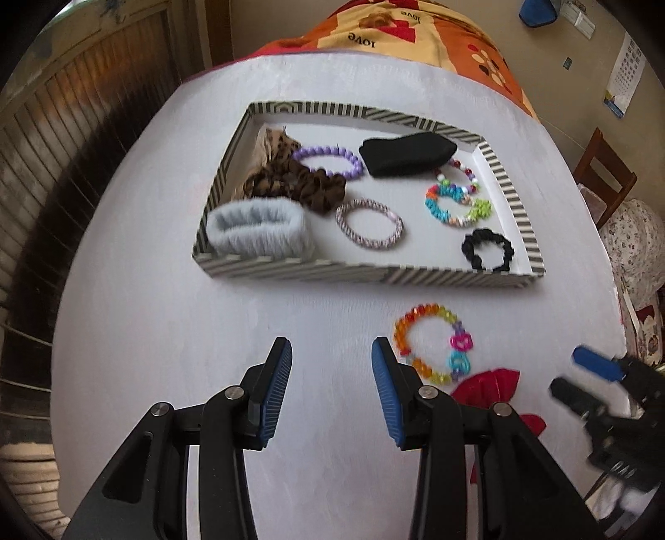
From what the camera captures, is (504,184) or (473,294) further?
(504,184)

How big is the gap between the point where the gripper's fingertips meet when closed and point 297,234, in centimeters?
8.0

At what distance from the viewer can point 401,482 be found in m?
0.149

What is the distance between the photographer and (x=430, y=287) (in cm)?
21.8

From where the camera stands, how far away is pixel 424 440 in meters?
0.064

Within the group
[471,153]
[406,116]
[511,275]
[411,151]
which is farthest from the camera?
[471,153]

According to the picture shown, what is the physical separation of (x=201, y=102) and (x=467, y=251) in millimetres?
431

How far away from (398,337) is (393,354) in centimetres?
9.4

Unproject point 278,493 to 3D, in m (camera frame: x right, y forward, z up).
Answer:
(-0.041, 0.138, -0.162)

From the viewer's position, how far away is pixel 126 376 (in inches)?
6.09

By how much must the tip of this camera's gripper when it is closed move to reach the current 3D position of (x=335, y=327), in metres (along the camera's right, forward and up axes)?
(0.002, 0.065, -0.003)

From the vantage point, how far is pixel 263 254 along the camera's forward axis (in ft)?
0.582

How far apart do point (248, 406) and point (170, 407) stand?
29 millimetres

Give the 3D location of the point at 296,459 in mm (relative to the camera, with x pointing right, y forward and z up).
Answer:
(-26, 152, -133)

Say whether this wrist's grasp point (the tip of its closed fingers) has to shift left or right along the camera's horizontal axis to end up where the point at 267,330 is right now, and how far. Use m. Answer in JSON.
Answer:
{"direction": "left", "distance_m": 0.050}

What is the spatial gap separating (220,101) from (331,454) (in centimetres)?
45.9

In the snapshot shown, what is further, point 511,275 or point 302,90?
point 302,90

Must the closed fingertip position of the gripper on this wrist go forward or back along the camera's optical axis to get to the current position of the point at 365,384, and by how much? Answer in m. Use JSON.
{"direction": "forward", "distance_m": 0.050}

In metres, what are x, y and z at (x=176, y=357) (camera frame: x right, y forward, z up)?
(-0.125, 0.170, -0.063)

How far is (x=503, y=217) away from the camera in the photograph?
263mm

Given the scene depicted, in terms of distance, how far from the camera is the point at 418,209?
0.828 ft

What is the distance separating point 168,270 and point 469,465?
12.58 inches

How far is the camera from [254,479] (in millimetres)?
141

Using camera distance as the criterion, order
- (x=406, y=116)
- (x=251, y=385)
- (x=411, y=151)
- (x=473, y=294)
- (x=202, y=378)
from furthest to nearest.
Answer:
(x=406, y=116), (x=411, y=151), (x=473, y=294), (x=202, y=378), (x=251, y=385)

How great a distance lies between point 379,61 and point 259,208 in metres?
0.364

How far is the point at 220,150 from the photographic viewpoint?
10.33 inches

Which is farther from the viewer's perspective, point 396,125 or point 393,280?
point 396,125
